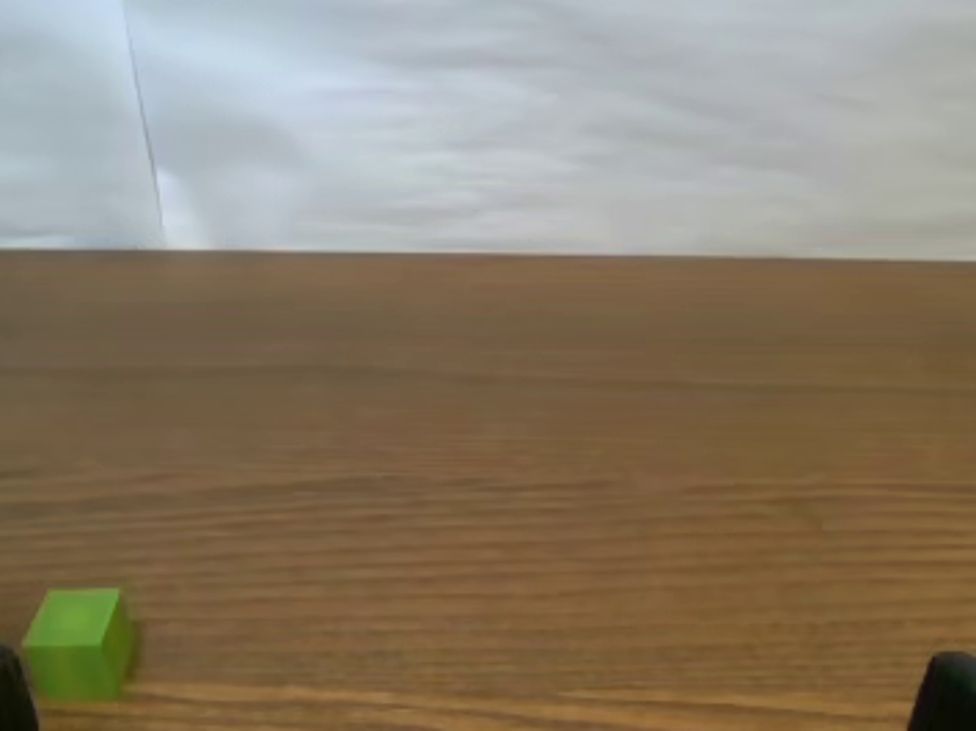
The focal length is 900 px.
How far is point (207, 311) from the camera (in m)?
0.55
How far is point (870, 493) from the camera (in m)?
0.40
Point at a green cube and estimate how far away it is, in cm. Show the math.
Pixel: (83, 644)
Endpoints: (23, 645), (136, 645)
Size in pixels = 136 - 23 = 113 px
Physical size ≈ 3.6 cm
Depth = focal length * physical size / size in pixels = 900 * 3.6 / 113 = 28.7 cm
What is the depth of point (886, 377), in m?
0.48
